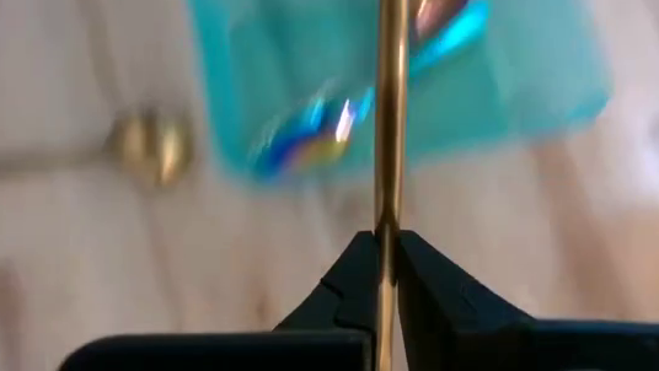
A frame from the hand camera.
### the depth at the surface at (441, 306)?
64 millimetres.

### Less than 310 millimetres from the camera: is that where the surface at (587, 184) is? Yes or no?
Yes.

### What is the Euclidean distance between the surface at (587, 184) and the surface at (314, 130)?
178 millimetres.

### please estimate depth for the surface at (314, 130)
234 millimetres.

### How far into the scene is the surface at (21, 317), counting from the camera?
209 millimetres.

### Tell me how far into the scene the surface at (0, 36) sits, measured from the camera.
228 millimetres.

### Checking: how far is the surface at (63, 267) from my camera right now?
214 millimetres.

